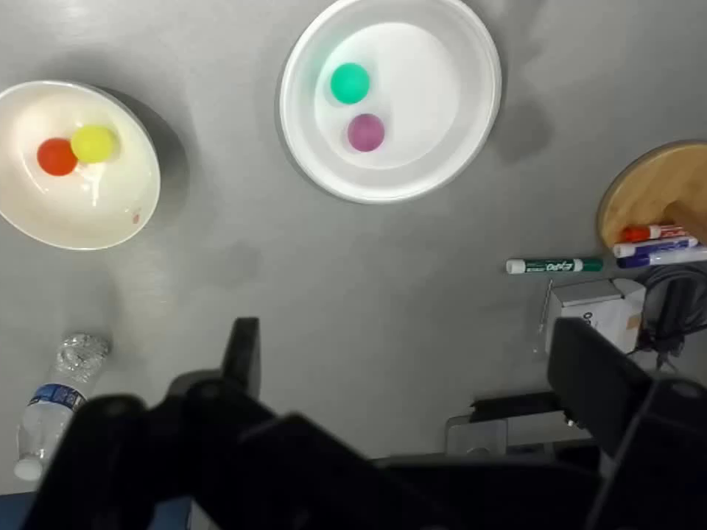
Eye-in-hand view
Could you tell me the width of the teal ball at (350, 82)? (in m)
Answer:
About 0.039 m
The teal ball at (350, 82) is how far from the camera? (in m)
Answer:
About 0.529 m
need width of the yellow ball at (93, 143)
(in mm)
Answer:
About 45 mm
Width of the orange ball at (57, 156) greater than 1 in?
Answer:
Yes
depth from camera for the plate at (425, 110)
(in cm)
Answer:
About 57.5 cm
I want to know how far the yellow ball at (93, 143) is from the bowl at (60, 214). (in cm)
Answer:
About 9.8 cm
